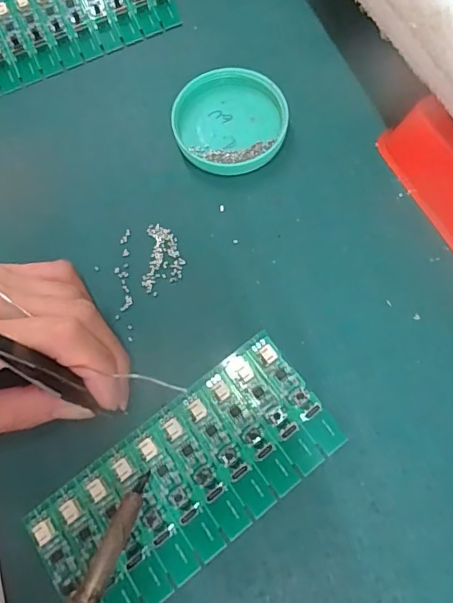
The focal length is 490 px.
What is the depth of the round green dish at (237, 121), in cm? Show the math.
Edges: (170, 121), (289, 121)
Physical size ~ 7.0 cm
Size in the image = 289 - 170 = 119 px
Distance from the camera = focal length * physical size / size in the image = 490 * 7.0 / 119 = 28.8 cm
